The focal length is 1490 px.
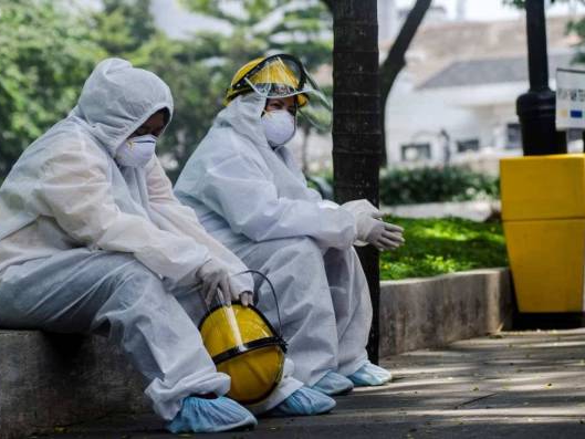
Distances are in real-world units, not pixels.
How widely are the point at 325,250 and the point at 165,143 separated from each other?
55644 mm

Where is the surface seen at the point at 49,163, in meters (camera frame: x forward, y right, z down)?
(5.66, -0.93, -0.21)

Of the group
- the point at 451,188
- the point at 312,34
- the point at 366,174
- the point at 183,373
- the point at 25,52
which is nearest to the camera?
the point at 183,373

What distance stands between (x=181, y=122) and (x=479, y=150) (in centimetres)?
1230

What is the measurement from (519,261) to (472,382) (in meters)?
3.58

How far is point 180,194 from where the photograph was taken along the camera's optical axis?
719 cm

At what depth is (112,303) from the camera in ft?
18.3

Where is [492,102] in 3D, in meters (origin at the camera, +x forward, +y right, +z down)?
(64.35, 8.67, -5.08)

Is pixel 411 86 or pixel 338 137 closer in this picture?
pixel 338 137

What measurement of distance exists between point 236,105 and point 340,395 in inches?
58.4

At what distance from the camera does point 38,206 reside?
5667 mm

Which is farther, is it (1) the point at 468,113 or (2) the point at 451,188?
(1) the point at 468,113

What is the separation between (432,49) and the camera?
78.6m

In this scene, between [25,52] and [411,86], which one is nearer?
[25,52]

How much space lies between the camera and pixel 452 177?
25.4 metres

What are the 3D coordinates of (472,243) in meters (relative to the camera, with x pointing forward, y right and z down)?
(12.14, 1.47, 0.20)

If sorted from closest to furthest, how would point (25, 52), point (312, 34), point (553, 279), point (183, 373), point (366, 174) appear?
point (183, 373), point (366, 174), point (553, 279), point (25, 52), point (312, 34)

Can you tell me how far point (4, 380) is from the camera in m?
5.62

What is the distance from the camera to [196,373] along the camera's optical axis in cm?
546

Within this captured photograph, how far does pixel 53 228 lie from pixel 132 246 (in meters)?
0.36

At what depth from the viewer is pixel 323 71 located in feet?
229

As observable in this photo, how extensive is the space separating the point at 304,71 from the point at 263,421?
6.72ft

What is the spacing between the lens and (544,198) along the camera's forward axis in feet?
34.5
